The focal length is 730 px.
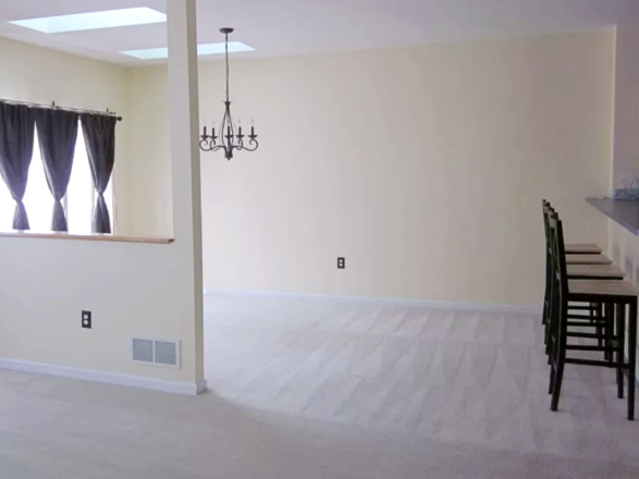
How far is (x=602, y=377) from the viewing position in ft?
13.9

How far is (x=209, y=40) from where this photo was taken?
5745 millimetres

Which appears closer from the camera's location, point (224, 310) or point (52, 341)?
point (52, 341)

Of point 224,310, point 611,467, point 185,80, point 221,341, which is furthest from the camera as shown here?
point 224,310

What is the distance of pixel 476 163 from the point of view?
6.16 meters

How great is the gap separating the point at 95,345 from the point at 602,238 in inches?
158

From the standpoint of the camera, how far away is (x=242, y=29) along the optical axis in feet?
17.5

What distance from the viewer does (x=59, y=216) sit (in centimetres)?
608

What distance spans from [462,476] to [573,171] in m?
3.66

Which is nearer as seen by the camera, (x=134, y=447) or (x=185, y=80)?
(x=134, y=447)

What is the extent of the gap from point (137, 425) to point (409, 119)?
3.77 m

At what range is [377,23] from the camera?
5.20 metres

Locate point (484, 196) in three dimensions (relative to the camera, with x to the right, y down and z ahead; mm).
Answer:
(1375, -358, 6167)

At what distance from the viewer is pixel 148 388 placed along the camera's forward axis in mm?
4038

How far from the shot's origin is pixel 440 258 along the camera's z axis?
6.33 m

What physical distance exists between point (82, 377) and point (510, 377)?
249 centimetres

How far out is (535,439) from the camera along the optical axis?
331 cm

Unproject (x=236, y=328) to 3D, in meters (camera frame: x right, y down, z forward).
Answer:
(-0.64, 0.69, 5.61)

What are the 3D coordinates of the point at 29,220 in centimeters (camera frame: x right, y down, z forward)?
(-237, -16, 584)

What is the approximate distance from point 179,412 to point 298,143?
3.49 meters

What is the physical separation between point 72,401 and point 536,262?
3898mm

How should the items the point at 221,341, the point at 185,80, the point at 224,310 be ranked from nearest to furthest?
the point at 185,80, the point at 221,341, the point at 224,310

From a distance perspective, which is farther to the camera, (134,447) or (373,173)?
(373,173)
